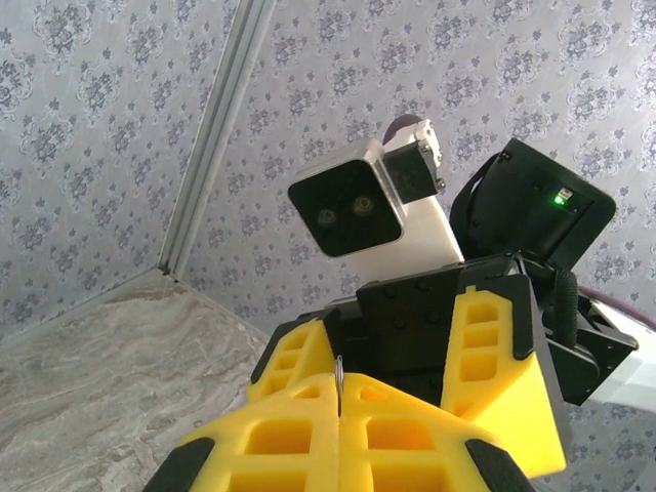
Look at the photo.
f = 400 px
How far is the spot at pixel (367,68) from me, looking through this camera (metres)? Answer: The camera is 0.652 metres from the spot at pixel (367,68).
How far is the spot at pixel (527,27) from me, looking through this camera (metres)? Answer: The camera is 0.569 metres from the spot at pixel (527,27).
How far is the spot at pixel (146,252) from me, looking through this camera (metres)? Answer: The camera is 0.794 metres from the spot at pixel (146,252).
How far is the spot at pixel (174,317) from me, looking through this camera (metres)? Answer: The camera is 0.733 metres from the spot at pixel (174,317).
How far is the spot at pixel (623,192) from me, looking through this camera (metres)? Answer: The camera is 0.598 metres from the spot at pixel (623,192).
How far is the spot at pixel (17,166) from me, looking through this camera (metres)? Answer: The camera is 0.449 metres from the spot at pixel (17,166).
